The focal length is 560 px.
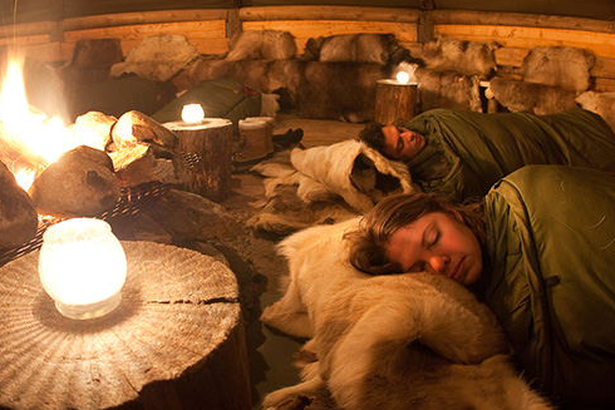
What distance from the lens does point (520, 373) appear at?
182 cm

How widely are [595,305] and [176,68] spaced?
5.76 m

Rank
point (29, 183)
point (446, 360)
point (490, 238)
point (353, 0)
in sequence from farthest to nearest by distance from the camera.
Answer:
1. point (353, 0)
2. point (29, 183)
3. point (490, 238)
4. point (446, 360)

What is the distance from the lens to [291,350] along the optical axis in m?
2.38

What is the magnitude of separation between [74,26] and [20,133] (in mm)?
4744

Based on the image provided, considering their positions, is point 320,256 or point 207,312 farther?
point 320,256

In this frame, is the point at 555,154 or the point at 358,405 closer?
the point at 358,405

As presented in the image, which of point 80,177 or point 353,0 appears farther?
point 353,0

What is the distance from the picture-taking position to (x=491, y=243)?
6.92 feet

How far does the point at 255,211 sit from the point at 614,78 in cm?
328

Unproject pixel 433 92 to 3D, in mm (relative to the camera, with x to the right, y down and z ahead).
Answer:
(1244, -1136, 5655)

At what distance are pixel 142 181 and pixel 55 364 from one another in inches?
65.5

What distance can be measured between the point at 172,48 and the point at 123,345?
5.93m

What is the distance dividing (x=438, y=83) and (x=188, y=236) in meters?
3.63

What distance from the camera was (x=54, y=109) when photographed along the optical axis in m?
6.00

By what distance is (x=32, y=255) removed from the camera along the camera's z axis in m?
1.75

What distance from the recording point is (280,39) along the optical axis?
254 inches

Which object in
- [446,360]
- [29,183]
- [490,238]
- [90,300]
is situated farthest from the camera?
[29,183]

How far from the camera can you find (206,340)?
131cm

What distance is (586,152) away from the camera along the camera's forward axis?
3541 mm

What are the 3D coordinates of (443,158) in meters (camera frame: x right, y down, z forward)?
(0.83, -0.29, 3.53)

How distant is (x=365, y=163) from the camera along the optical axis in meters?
3.59

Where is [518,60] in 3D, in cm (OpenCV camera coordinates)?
(199, -138, 541)
